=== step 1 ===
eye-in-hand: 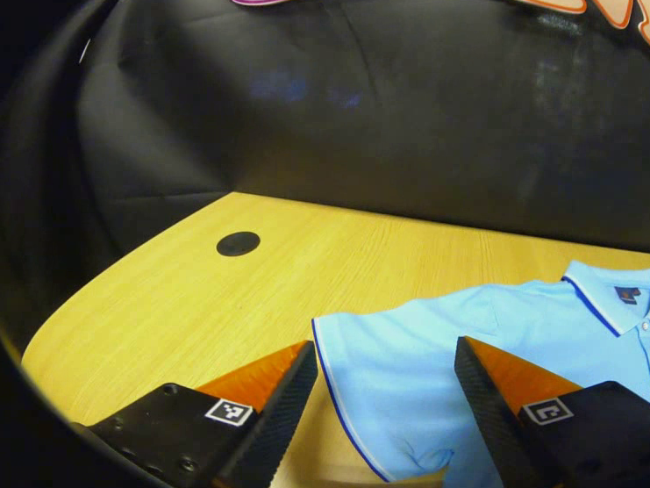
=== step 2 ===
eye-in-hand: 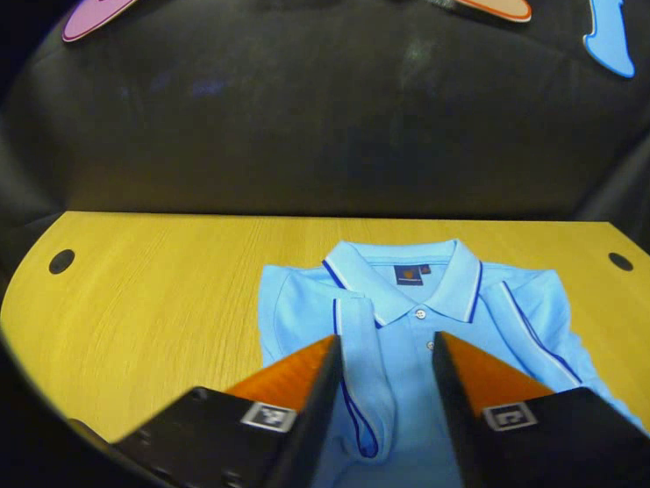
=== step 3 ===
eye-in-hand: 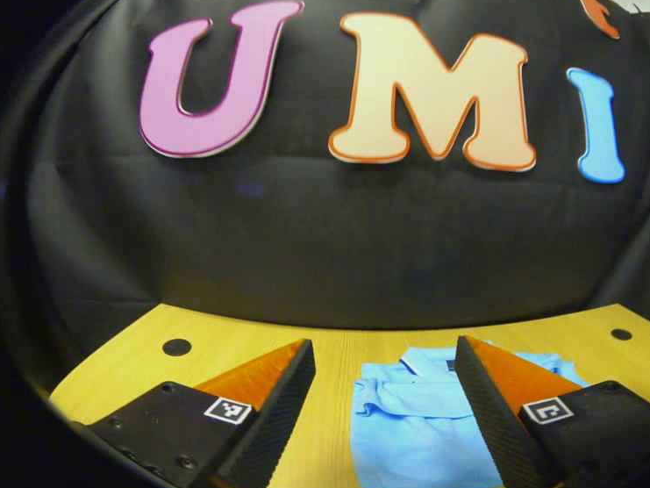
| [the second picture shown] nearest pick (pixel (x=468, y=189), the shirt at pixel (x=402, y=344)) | The shirt at pixel (x=402, y=344) |
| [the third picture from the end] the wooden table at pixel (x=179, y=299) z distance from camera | 23.1 cm |
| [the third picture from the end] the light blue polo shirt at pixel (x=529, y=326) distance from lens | 16.4 cm |
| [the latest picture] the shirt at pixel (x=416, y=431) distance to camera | 22.3 cm |
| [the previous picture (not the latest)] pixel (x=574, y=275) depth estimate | 23.0 cm |
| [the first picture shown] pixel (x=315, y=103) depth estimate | 28.6 cm |
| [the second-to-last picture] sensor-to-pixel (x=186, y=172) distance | 30.0 cm |
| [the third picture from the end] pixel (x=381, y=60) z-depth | 22.5 cm |
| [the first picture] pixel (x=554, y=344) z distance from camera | 14.3 cm |
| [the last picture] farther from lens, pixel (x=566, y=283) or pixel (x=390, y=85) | Pixel (x=566, y=283) |
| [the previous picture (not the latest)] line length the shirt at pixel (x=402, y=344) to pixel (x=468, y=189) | 24.0 cm |
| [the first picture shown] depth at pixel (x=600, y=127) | 15.8 cm |
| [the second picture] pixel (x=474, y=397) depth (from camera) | 7.6 cm |
